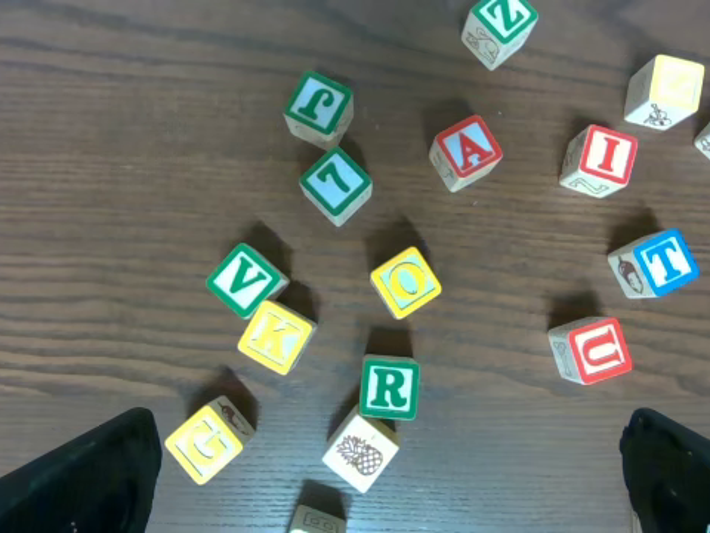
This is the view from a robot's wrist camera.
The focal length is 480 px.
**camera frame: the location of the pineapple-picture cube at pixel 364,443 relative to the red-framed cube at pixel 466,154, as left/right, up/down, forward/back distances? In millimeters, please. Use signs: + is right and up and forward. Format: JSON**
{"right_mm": -56, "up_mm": -154, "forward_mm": -18}

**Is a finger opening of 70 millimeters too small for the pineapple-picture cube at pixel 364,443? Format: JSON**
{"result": false}

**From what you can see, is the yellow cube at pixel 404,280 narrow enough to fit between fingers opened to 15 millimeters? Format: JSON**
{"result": false}

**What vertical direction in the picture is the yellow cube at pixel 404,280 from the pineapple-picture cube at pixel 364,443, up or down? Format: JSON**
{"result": "up"}

